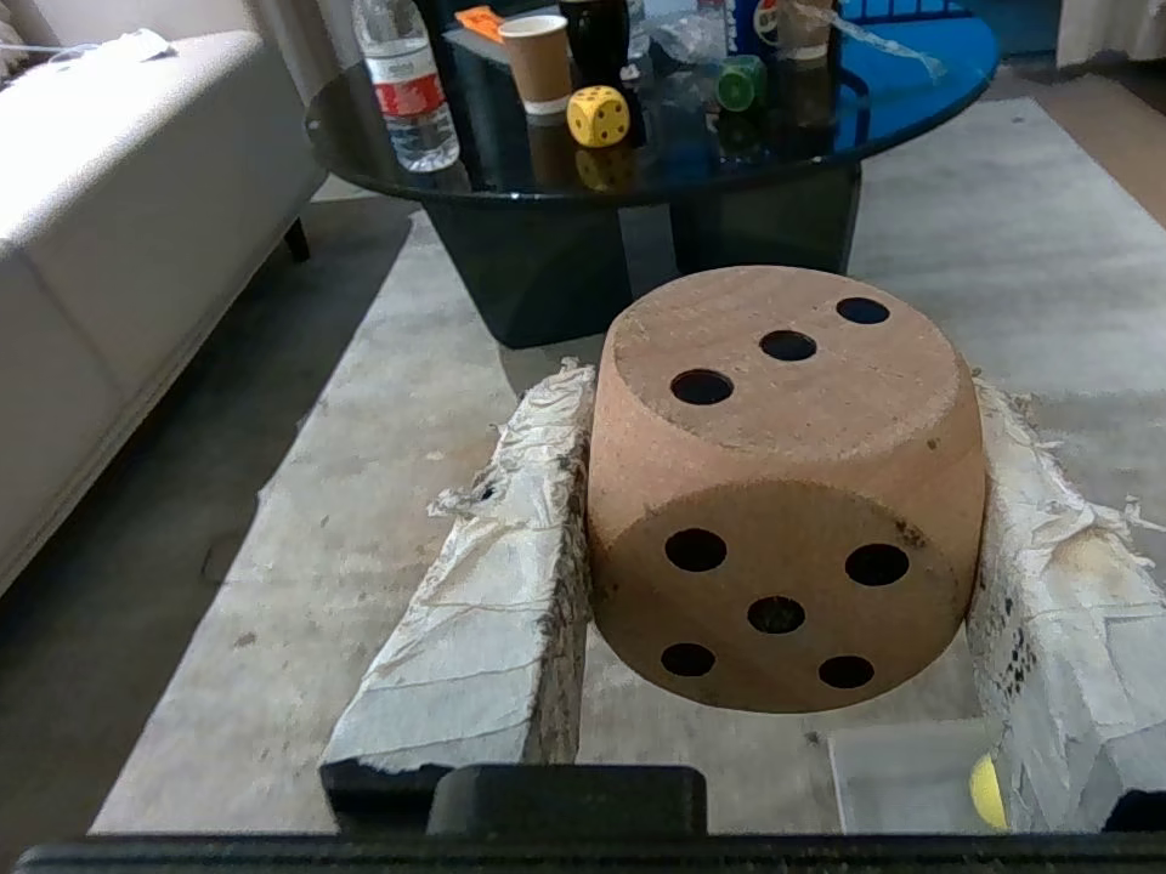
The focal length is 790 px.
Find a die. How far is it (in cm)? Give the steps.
Pixel: (599, 107)
Edges: (569, 121), (630, 111)
Size in the image = sqrt((630 - 569)^2 + (121 - 111)^2) = 62 px
Real size ≈ 6.7 cm
Distance from the camera = focal length * real size / size in the image = 790 * 6.7 / 62 = 85.4 cm
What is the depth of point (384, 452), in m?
1.175
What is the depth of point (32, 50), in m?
1.383
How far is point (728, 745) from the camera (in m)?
0.785
